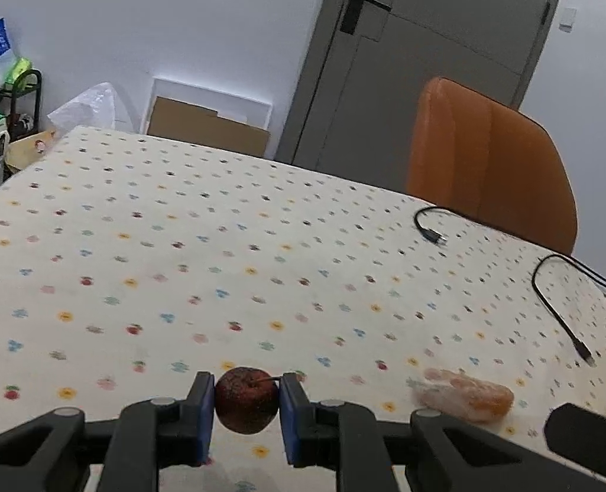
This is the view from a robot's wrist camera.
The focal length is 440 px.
| extra camera distance the spot at pixel <289, 131> compared to the spot at pixel <90, 144> | 1.279 m |
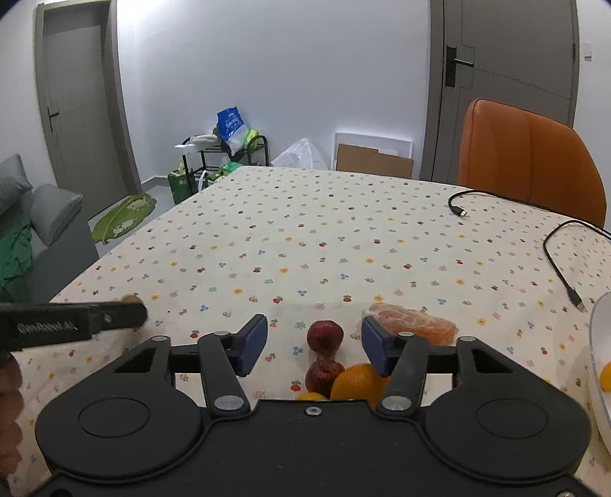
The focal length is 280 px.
| extra camera distance the spot at pixel <446, 316> compared to the spot at pixel <420, 385> | 0.148 m |
